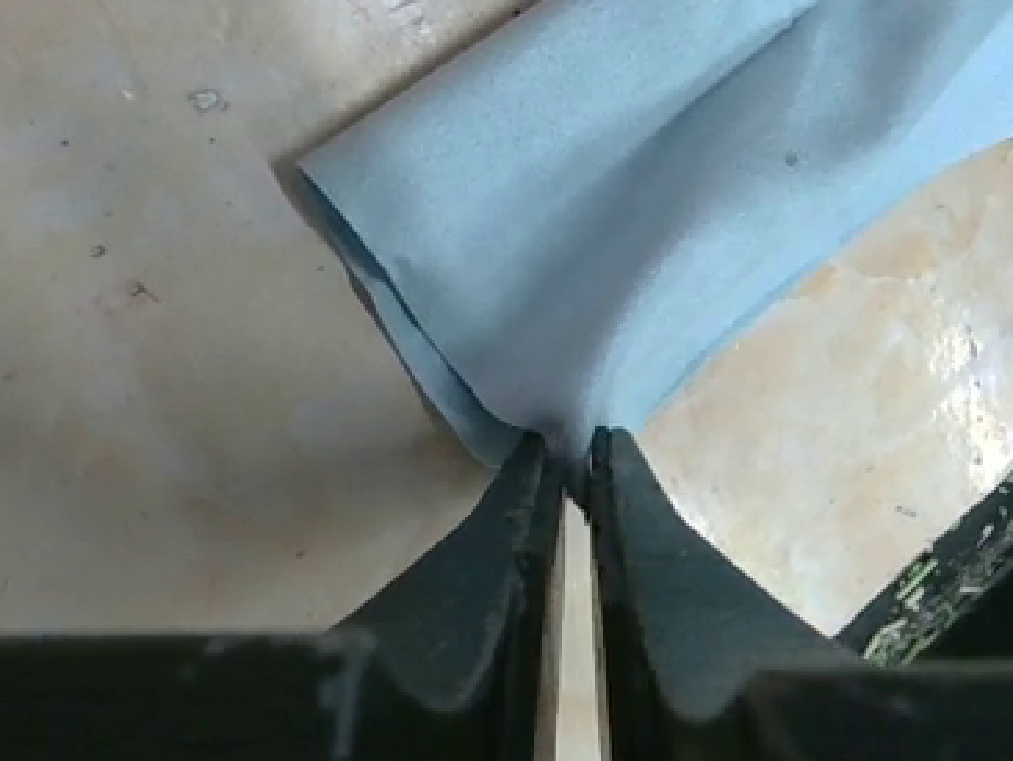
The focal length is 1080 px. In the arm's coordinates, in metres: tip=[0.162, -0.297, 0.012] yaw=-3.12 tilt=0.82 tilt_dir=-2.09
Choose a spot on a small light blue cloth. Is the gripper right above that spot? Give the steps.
Small light blue cloth: at (601, 189)
Going straight down, the gripper lands at: (559, 445)
Offset right in the image: about 0.004 m
Offset up in the image: about 0.036 m
Image right, in the arm's axes = (cos(yaw), sin(yaw)) = (cos(-3.12), sin(-3.12)) = (-1.000, -0.022)
Image up, in the arm's axes = (-sin(yaw), cos(yaw)) = (0.022, -1.000)
Move = offset right * image right + offset up * image up = 0.004 * (-1.000, -0.022) + 0.036 * (0.022, -1.000) = (-0.003, -0.036) m
Goal = tip + move = (0.162, -0.297) + (-0.003, -0.036) = (0.159, -0.333) m
Length of the move = sqrt((-0.003)^2 + (-0.036)^2) = 0.036 m
Lined up (within 0.02 m)? 0.036 >= 0.02, so no
